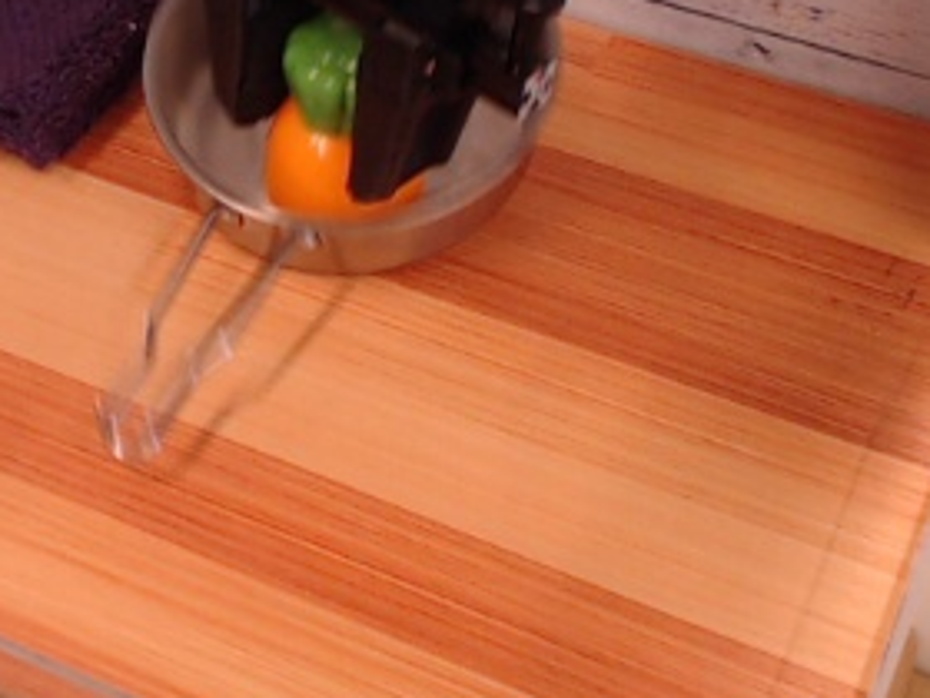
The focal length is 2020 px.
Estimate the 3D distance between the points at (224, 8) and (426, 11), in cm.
5.3
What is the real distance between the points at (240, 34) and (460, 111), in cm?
5.1
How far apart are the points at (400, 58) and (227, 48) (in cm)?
5.3
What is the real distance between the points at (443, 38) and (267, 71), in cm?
6.3
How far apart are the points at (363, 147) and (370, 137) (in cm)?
0.4
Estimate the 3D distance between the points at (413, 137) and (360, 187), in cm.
2.3
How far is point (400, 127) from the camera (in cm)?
42.1
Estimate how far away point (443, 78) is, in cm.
41.7
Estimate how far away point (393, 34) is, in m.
0.410
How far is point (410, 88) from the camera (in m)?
0.413
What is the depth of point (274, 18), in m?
0.452
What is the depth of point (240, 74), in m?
0.453
